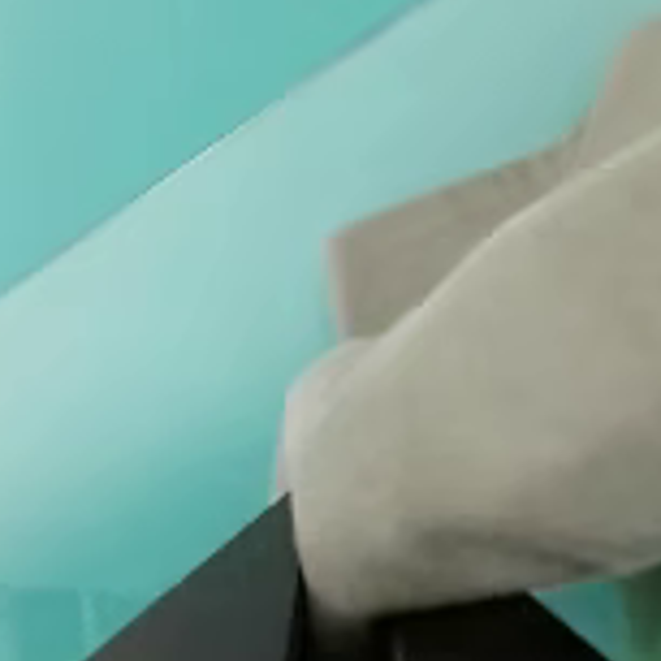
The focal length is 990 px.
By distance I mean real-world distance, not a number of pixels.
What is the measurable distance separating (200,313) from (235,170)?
0.250 ft

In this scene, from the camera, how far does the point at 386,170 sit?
17.44 inches

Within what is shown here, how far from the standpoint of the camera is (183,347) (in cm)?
47.1

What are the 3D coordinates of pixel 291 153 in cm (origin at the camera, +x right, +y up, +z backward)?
(-1.9, 8.5, -47.8)

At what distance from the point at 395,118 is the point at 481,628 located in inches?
14.00

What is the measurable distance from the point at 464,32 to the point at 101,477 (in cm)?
26.7

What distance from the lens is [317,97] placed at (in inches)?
18.94

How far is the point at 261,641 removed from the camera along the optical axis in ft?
0.359

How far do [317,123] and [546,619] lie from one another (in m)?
0.383

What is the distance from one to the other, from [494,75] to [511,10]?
32 millimetres

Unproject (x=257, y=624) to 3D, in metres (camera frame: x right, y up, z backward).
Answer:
(-0.008, -0.034, -0.112)

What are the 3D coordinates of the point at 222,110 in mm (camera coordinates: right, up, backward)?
(-56, 114, -514)

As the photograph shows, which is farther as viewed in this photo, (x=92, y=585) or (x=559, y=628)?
(x=92, y=585)

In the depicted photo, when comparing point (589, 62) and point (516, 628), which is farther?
point (589, 62)

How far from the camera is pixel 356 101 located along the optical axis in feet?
1.534

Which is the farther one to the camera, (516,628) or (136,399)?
(136,399)

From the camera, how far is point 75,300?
0.525 m

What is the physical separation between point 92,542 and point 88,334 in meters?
0.110

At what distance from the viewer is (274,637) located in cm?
11.3

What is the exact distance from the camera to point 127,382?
0.484 metres

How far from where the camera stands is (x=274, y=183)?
47.7cm
